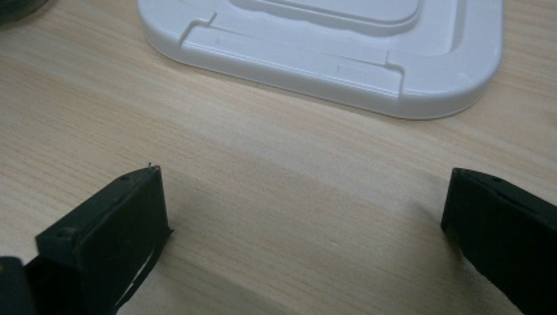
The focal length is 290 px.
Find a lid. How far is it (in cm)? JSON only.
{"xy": [329, 45], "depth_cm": 12.7}
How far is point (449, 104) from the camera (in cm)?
11.1
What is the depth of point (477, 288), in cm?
8.8
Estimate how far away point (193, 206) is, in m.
0.100
